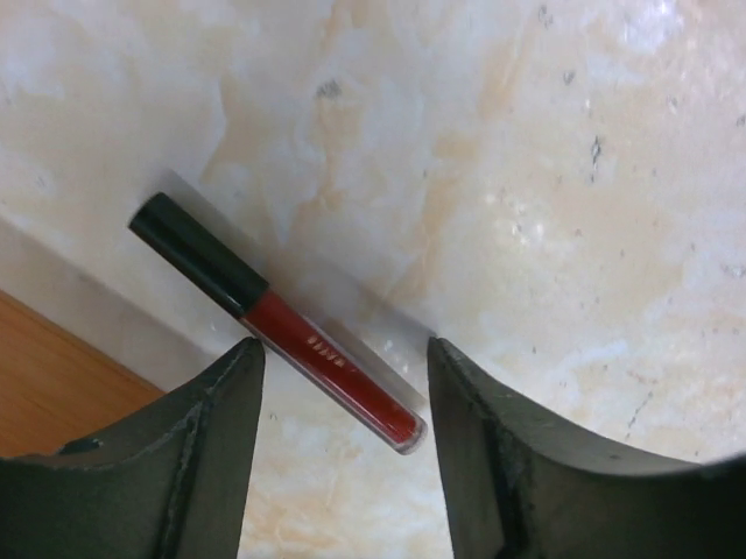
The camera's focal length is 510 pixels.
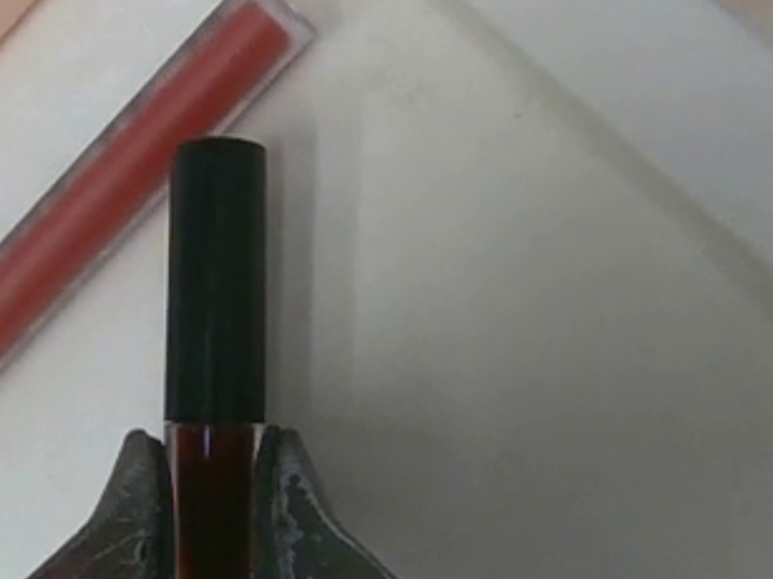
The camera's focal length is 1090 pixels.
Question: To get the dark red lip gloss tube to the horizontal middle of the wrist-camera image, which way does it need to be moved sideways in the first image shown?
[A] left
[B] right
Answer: B

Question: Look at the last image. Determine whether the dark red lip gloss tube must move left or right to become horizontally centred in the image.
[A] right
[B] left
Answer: A

